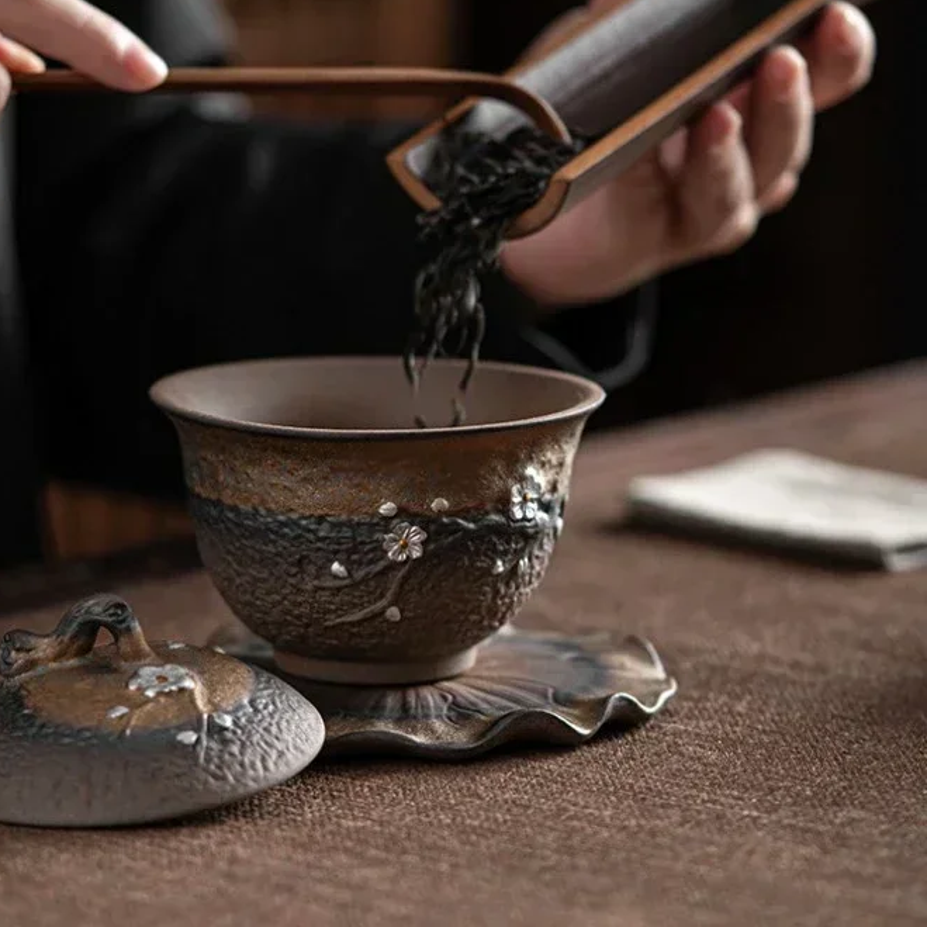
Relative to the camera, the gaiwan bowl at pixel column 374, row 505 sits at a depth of 626 mm.
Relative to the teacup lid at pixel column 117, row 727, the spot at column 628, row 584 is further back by 194 mm.
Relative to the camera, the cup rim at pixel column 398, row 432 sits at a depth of 619 mm.
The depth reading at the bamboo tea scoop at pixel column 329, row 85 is 692 mm.
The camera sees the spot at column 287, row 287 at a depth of 979 mm.
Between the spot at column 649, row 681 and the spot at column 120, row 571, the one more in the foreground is the spot at column 649, row 681.
